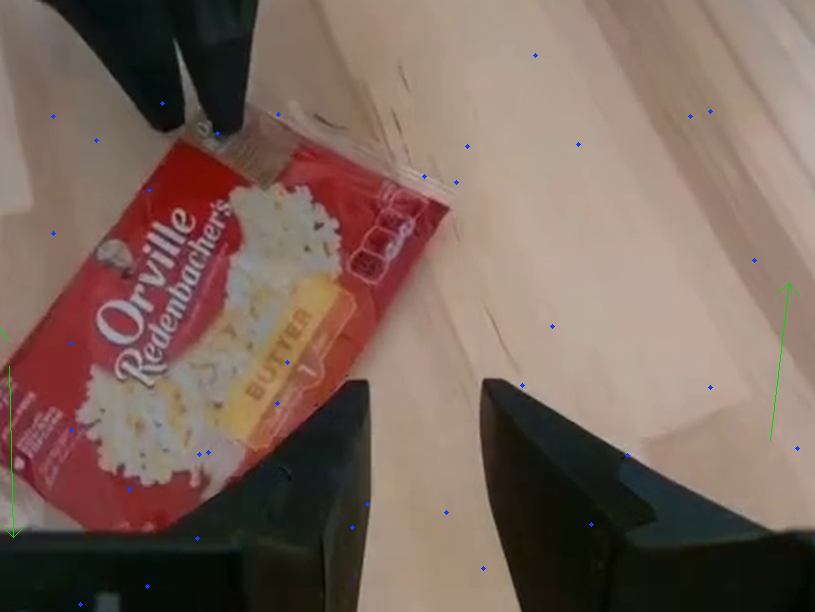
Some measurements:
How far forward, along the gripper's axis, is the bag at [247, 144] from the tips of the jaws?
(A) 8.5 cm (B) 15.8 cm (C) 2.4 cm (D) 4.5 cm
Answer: B
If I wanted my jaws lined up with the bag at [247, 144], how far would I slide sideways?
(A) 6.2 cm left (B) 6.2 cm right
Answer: A
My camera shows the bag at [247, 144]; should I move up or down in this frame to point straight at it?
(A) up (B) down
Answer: A
